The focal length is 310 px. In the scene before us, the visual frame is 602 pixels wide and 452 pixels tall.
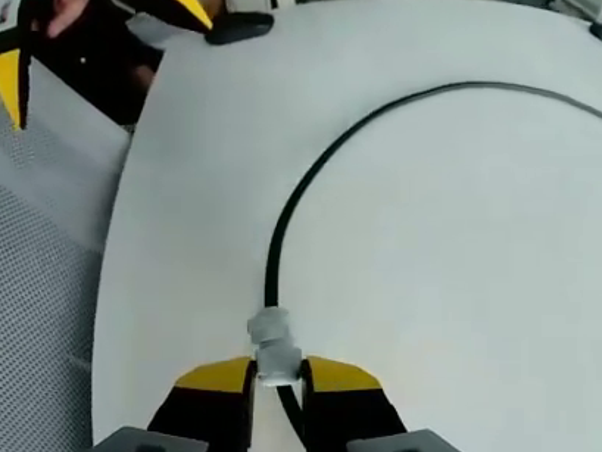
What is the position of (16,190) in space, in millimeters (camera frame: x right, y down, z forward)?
(-229, -25, 173)

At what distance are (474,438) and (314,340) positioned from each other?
108 mm

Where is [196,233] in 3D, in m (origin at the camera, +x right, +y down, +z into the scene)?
(-0.071, 0.005, 0.203)

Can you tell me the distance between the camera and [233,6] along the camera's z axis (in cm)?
135.2

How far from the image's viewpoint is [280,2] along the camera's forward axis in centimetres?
138.9

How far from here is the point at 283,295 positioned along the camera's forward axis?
0.174 m

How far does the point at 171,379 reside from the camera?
0.496 feet

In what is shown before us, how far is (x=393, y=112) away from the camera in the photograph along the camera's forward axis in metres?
0.247

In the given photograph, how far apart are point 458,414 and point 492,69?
0.342m

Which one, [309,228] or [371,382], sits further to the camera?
[309,228]

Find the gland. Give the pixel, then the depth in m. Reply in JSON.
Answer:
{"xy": [274, 345], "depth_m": 0.115}

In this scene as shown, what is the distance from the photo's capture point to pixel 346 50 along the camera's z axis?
0.315 meters

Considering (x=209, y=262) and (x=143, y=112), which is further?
(x=143, y=112)

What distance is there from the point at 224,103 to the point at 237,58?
10.1 cm

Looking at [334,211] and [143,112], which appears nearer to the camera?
[334,211]

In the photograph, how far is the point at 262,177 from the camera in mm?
223

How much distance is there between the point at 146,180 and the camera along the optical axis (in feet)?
0.780

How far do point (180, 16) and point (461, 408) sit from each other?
295 millimetres
